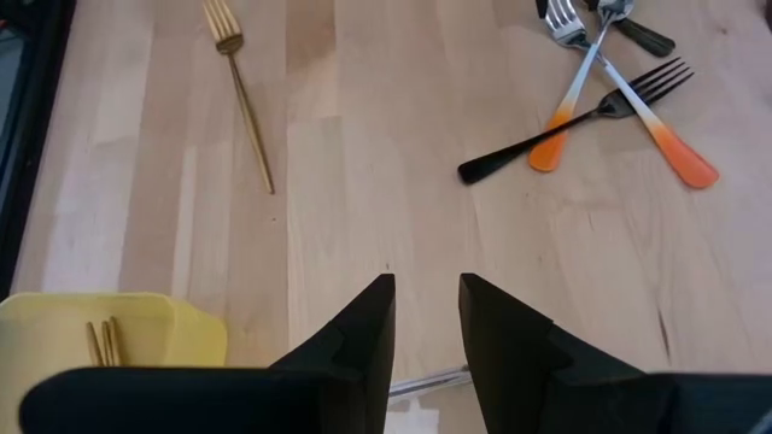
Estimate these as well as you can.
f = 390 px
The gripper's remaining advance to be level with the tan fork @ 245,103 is 25.8 cm.
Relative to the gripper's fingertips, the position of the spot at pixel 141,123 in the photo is higher.
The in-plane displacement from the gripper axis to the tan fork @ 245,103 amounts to 13.7 cm left and 3.7 cm up.
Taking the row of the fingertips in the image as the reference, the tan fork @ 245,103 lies above it.
